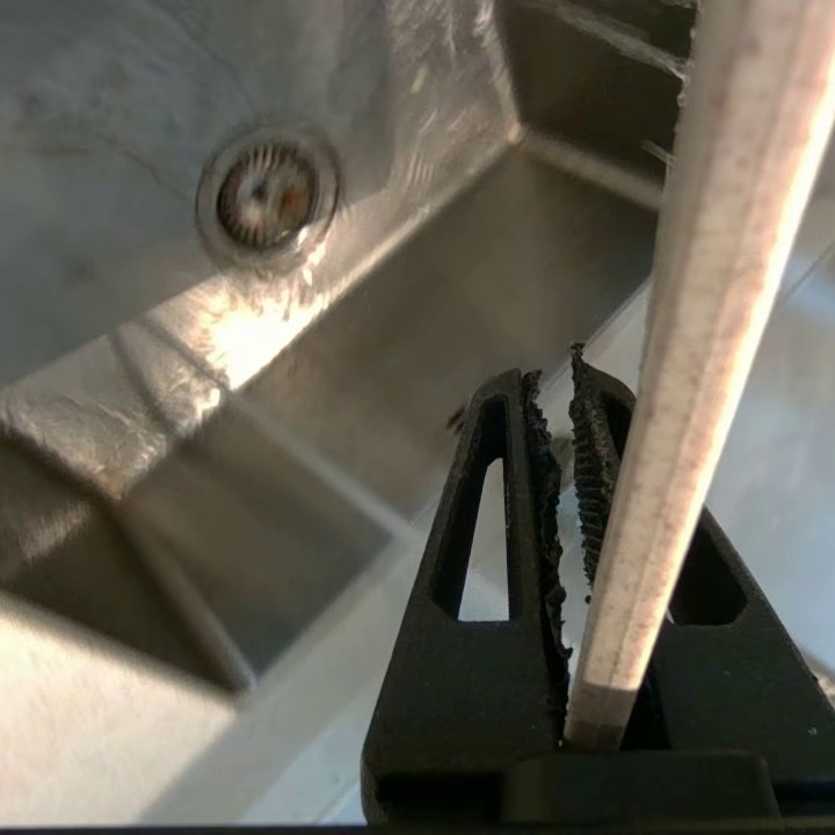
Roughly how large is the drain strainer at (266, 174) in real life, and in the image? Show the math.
Physical span ≈ 10.3 cm
Opposite edges: (263, 265), (269, 125)
Span in pixels = √((269 - 263)² + (265 - 125)²) = 140 px
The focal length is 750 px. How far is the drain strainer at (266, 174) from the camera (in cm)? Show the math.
Distance from the camera = focal length · physical span / span in pixels = 750 · 10.3 / 140 = 55.2 cm
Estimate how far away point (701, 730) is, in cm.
7.2
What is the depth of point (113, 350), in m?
0.52
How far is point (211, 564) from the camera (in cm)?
53.5
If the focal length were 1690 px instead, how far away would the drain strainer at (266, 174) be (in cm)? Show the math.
Distance from the camera = focal length · physical span / span in pixels = 1690 · 10.3 / 140 = 124.3 cm
